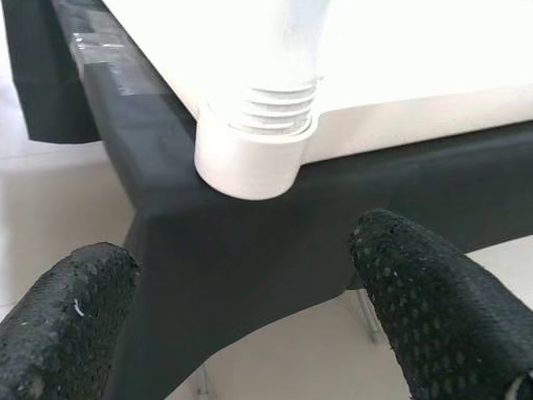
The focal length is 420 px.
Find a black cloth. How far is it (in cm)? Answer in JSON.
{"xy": [462, 337], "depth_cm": 6.5}
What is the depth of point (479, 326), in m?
0.06
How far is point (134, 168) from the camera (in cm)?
24.0
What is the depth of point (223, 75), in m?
0.19
